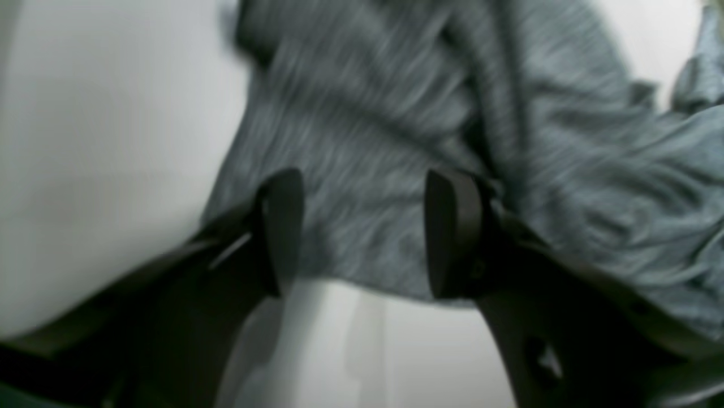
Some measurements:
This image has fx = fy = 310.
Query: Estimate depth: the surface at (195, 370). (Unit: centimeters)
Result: 6.6 centimeters or so.
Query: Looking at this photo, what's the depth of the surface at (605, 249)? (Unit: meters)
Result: That's 0.237 meters.
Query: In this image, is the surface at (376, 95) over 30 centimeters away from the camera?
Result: Nope
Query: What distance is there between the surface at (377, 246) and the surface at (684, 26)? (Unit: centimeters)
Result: Around 38.2 centimeters.
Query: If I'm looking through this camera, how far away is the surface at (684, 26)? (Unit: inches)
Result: Close to 11.4 inches.
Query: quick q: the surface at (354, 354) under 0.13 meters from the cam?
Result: Nope
